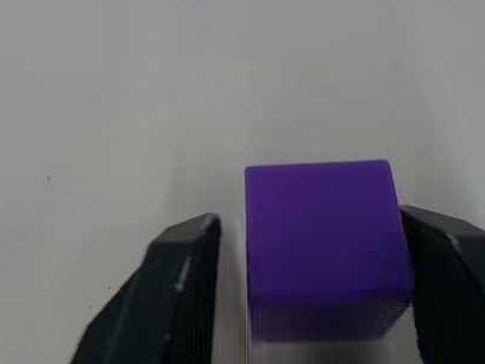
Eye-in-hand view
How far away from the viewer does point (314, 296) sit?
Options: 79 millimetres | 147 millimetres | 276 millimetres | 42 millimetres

79 millimetres

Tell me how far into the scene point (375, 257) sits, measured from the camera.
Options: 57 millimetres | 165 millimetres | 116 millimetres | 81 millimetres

81 millimetres

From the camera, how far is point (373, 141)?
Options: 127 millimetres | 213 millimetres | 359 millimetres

127 millimetres

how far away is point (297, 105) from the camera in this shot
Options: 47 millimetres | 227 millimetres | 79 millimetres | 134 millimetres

134 millimetres

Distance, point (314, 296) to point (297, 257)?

7 millimetres

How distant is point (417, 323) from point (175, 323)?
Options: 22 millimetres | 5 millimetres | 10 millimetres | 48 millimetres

48 millimetres

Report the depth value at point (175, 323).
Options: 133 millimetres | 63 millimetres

63 millimetres

